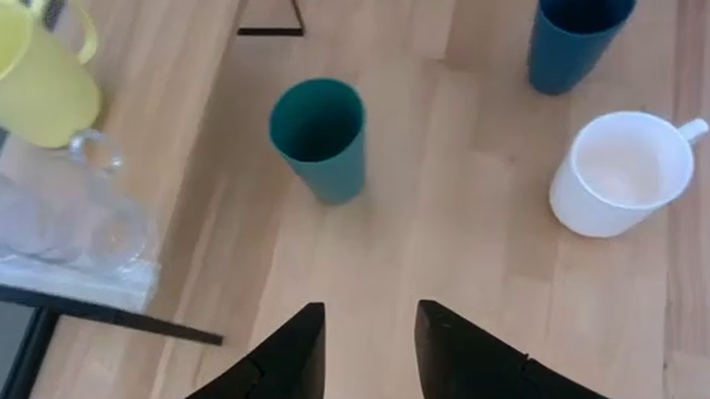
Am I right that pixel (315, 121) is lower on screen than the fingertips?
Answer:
No
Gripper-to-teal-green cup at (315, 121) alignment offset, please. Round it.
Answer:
2cm left, 3cm up
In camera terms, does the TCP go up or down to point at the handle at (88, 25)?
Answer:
Up
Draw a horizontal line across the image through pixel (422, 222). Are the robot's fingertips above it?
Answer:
No
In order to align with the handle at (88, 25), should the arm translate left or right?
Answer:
Left
